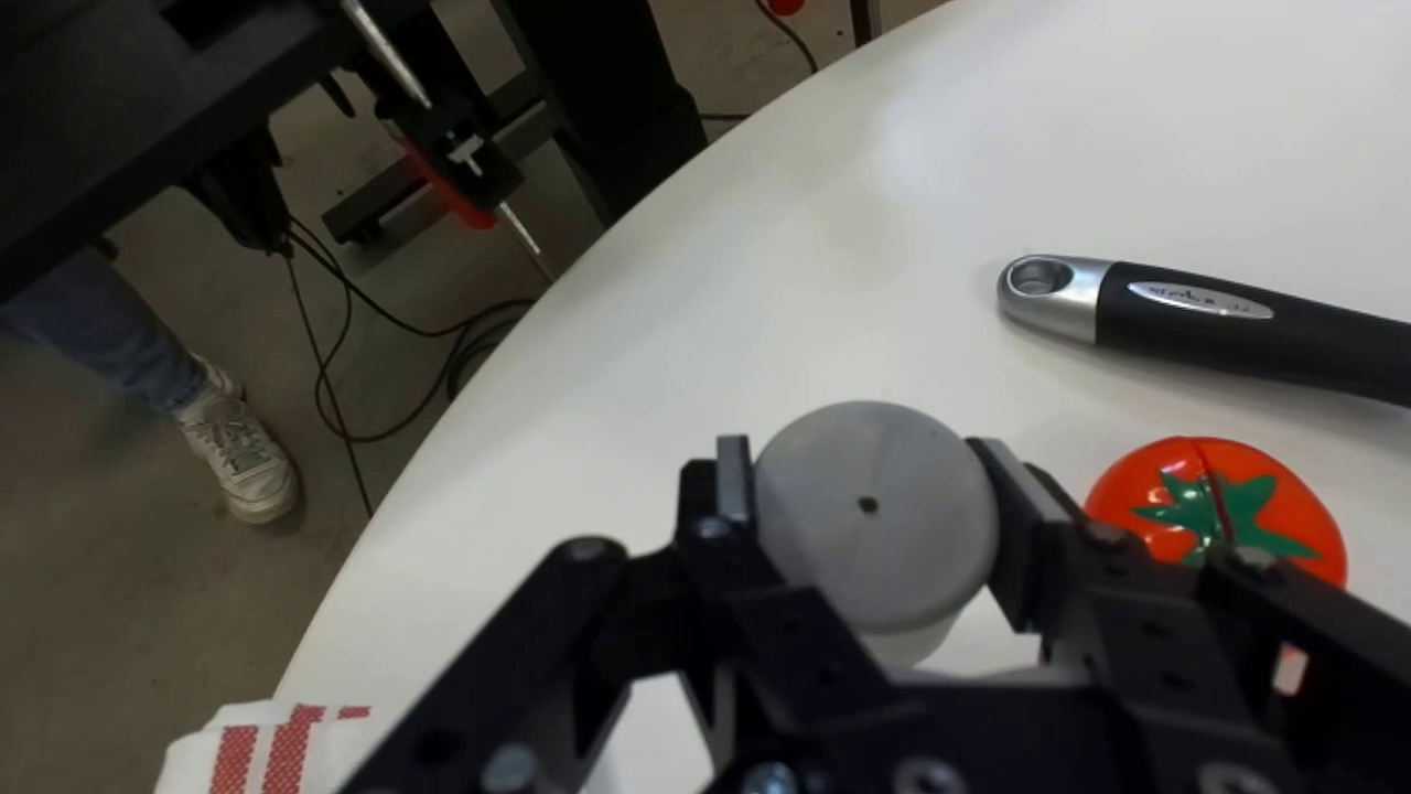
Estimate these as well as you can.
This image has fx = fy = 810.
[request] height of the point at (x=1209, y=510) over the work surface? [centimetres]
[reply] It's 4.4 centimeters up.
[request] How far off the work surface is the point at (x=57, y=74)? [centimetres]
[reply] It's 11.1 centimeters up.
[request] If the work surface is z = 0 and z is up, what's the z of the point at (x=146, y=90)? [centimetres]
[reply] Its height is 11.0 centimeters.
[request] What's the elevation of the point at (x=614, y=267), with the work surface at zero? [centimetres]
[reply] It's 0.0 centimeters up.
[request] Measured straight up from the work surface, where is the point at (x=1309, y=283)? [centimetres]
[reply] Its height is 0.0 centimeters.
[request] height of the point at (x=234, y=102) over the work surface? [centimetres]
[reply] It's 10.5 centimeters up.
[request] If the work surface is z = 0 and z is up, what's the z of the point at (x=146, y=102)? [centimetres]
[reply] Its height is 11.0 centimeters.
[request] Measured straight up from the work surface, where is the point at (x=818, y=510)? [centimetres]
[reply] It's 10.6 centimeters up.
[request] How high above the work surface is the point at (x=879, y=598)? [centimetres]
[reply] It's 10.8 centimeters up.
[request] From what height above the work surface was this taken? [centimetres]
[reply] It's 25.9 centimeters up.
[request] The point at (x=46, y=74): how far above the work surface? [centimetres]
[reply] It's 11.1 centimeters up.
